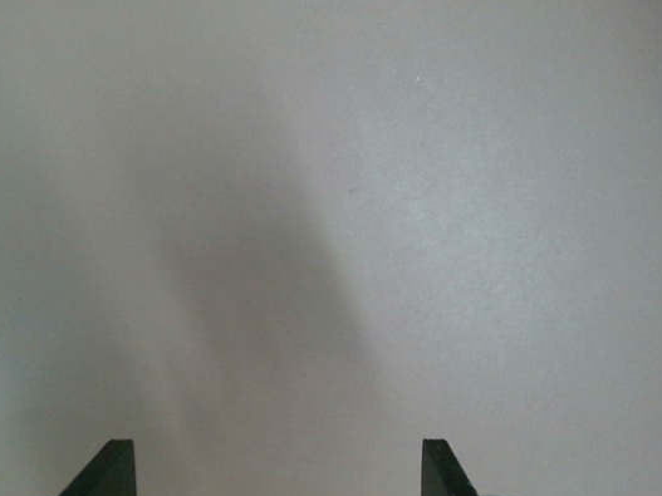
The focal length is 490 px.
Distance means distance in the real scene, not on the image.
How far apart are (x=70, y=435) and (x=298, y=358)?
0.216 metres

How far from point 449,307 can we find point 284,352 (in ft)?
0.451

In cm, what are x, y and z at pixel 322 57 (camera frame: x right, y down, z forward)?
(-0.7, -14.8, 38.2)

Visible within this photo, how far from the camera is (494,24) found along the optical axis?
37.4cm

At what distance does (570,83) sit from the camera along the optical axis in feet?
1.223

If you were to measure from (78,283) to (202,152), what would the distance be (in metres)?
0.155

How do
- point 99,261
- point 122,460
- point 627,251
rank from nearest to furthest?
point 122,460 → point 627,251 → point 99,261

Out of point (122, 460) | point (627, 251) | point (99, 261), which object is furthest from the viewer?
point (99, 261)

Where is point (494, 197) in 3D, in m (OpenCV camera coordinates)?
(0.125, -0.038, 0.381)

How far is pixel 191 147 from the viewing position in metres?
0.392

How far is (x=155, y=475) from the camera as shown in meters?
0.409

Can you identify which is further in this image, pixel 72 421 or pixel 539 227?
pixel 72 421

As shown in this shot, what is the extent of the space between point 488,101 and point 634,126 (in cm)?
10.9

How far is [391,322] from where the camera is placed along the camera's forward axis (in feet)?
1.282

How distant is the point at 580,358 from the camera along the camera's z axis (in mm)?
384

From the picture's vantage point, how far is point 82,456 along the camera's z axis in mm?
412

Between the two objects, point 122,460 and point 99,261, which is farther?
point 99,261

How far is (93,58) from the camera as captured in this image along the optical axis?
0.393 m

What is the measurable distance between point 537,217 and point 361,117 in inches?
6.13

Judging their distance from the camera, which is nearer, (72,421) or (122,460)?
(122,460)

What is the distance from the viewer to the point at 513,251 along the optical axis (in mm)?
382

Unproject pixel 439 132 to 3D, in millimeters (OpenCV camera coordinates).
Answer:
(83, -88, 381)

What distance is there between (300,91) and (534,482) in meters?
0.365
